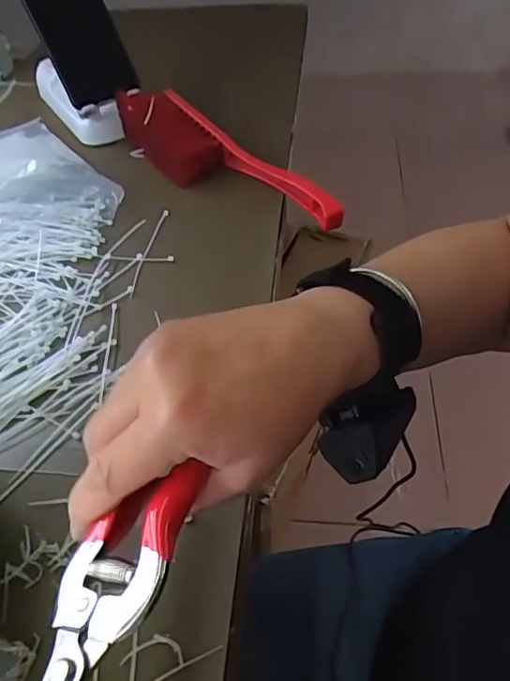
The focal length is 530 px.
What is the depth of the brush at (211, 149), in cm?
54.1
